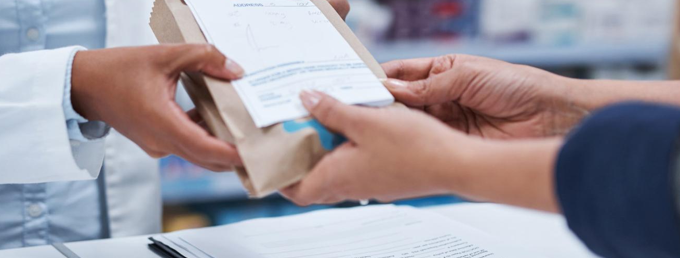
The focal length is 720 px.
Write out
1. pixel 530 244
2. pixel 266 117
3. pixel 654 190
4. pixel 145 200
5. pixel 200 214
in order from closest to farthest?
1. pixel 654 190
2. pixel 266 117
3. pixel 530 244
4. pixel 145 200
5. pixel 200 214

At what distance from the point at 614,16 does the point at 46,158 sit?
1.97 metres

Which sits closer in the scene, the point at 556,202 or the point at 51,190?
the point at 556,202

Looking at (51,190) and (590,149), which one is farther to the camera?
(51,190)

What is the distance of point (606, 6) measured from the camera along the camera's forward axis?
2.29 metres

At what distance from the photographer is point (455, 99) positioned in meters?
0.97

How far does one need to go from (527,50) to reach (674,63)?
0.59 m

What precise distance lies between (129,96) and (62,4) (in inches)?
15.3

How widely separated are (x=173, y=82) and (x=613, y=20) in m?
1.91

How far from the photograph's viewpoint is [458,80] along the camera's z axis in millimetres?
951

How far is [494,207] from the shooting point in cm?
110

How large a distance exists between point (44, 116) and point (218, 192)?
1.25 metres

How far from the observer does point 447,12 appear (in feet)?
7.18

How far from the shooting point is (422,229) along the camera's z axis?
932mm

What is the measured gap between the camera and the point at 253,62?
2.48ft

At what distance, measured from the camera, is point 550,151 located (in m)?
0.60

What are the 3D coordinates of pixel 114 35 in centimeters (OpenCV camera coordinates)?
(-34, -14, 106)

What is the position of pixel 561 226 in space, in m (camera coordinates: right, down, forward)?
(0.31, 0.13, 1.03)

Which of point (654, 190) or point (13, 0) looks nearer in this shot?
point (654, 190)

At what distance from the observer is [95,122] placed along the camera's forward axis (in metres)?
0.82

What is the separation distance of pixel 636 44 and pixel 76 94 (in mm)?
2003

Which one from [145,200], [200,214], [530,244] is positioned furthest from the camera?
[200,214]

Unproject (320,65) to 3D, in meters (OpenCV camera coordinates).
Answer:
(-0.02, -0.07, 0.79)
